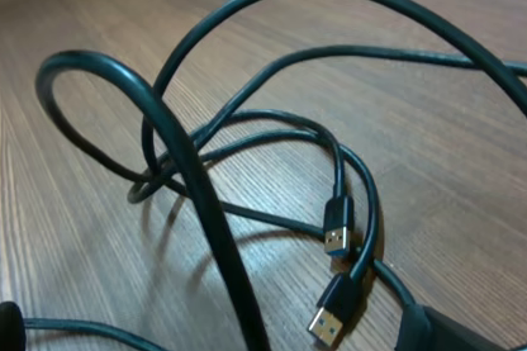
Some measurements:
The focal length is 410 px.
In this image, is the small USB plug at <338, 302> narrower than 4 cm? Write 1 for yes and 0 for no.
1
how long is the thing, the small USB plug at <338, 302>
3.1 cm.
